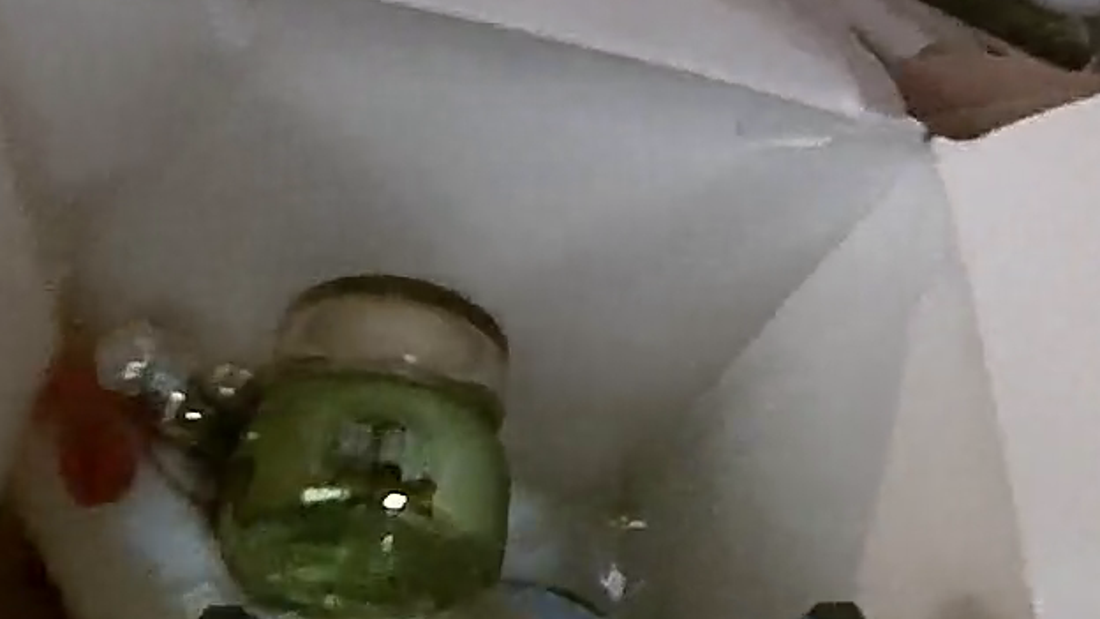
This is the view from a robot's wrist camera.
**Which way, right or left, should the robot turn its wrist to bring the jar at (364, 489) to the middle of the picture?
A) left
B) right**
A) left

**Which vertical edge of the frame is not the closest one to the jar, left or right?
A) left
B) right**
B) right

